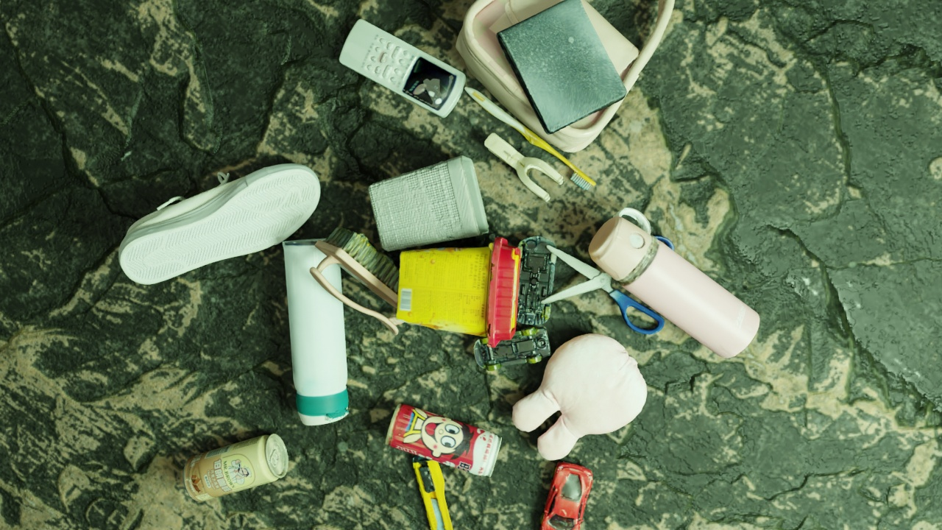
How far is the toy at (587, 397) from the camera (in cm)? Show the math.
Opposite edges: (537, 449), (636, 361)
Physical span across the view ≈ 15.6 cm
Span in the image = √((636 - 537)² + (449 - 361)²) = 132 px
Focal length ≈ 680 px
Depth = focal length × physical span / span in the image = 680 × 15.6 / 132 = 80.4 cm
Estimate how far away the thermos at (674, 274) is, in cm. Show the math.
Opposite edges: (601, 225), (746, 348)
Physical span across the view ≈ 21.3 cm
Span in the image = √((746 - 601)² + (348 - 225)²) = 190 px
Depth = focal length × physical span / span in the image = 680 × 21.3 / 190 = 76.2 cm
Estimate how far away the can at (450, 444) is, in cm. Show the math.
Opposite edges: (389, 423), (496, 458)
Physical span across the view ≈ 13.6 cm
Span in the image = √((496 - 389)² + (458 - 423)²) = 113 px
Depth = focal length × physical span / span in the image = 680 × 13.6 / 113 = 81.8 cm
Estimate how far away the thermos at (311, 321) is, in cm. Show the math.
Opposite edges: (310, 239), (324, 424)
Physical span across the view ≈ 22.4 cm
Span in the image = √((324 - 310)² + (424 - 239)²) = 186 px
Depth = focal length × physical span / span in the image = 680 × 22.4 / 186 = 81.9 cm
